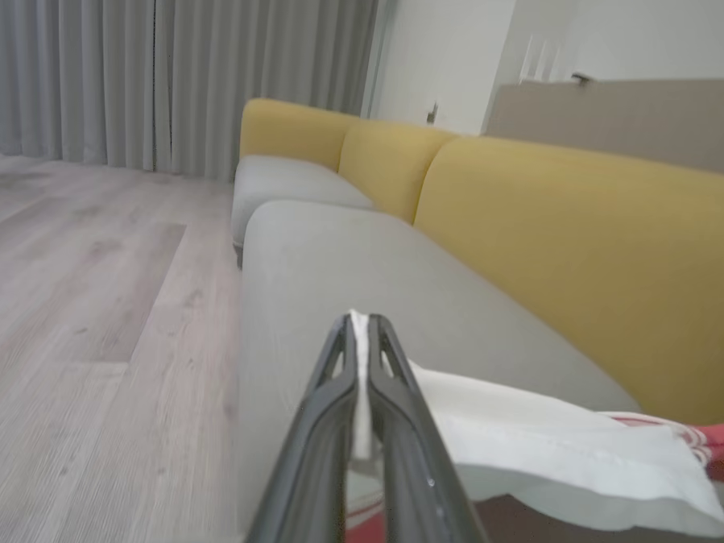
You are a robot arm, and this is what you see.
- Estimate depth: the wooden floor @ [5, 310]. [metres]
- 1.029 metres, roughly.
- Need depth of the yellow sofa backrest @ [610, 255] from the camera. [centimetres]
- Around 70.8 centimetres.
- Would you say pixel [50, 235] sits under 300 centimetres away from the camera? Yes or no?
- yes
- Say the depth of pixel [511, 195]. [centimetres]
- 98.9 centimetres.
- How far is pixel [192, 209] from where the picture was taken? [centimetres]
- Around 225.3 centimetres.
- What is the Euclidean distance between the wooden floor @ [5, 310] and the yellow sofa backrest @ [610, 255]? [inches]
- That's roughly 57.5 inches.
